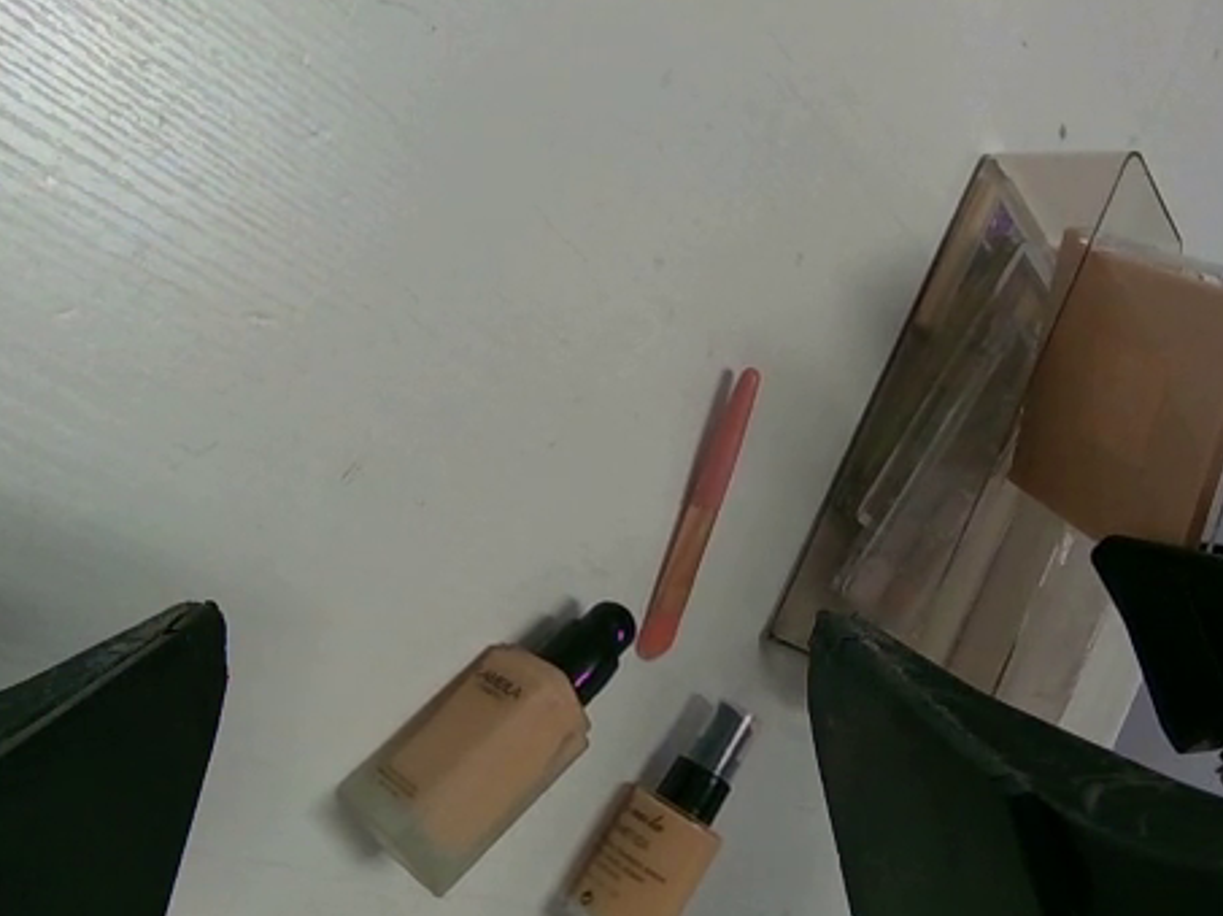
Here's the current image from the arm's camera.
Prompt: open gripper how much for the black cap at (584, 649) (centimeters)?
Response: Approximately 2.8 centimeters

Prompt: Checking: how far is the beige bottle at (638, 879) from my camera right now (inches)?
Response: Approximately 14.4 inches

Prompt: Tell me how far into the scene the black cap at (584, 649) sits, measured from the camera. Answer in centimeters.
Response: Approximately 32.8 centimeters

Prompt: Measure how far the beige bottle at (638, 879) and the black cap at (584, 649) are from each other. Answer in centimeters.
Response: Approximately 9.5 centimeters

